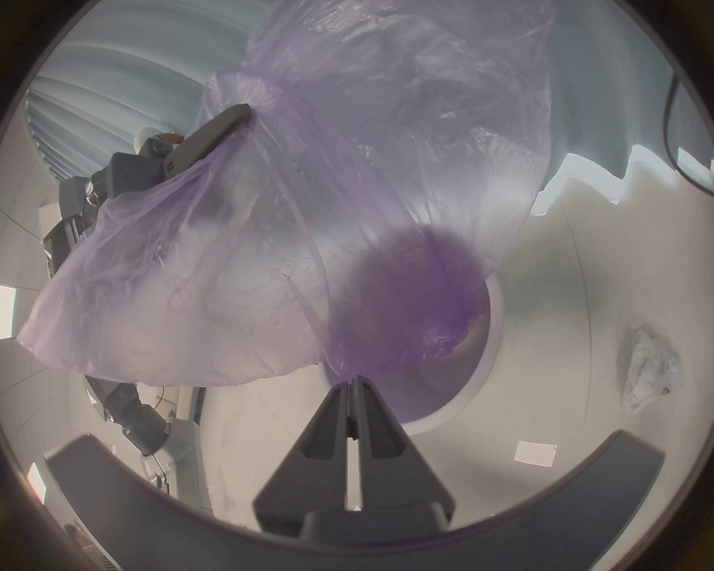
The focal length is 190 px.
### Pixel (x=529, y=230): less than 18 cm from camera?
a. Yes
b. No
b

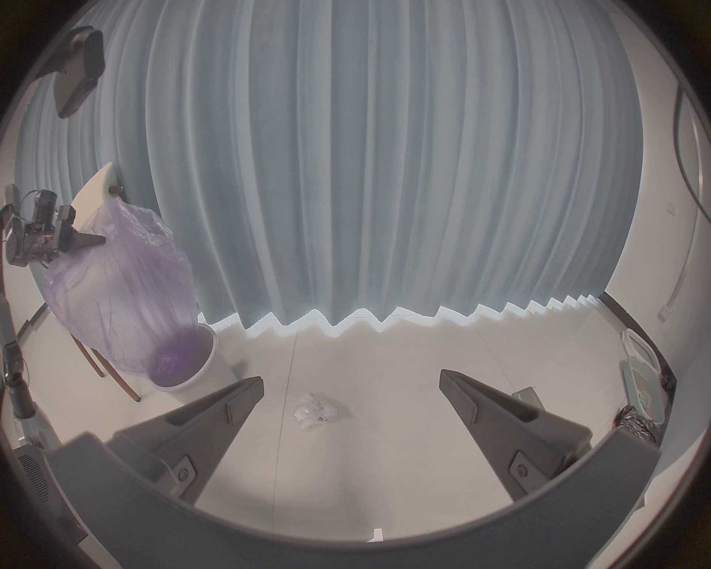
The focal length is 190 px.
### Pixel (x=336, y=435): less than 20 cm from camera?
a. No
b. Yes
a

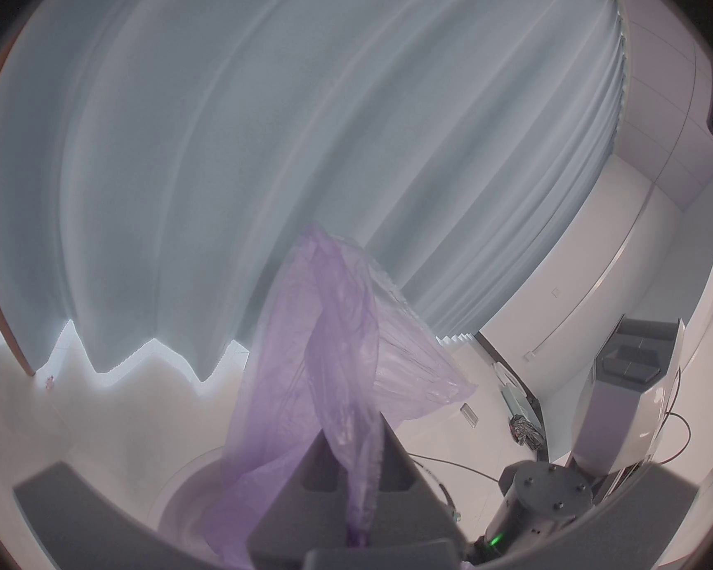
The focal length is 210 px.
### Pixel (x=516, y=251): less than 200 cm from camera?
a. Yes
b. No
a

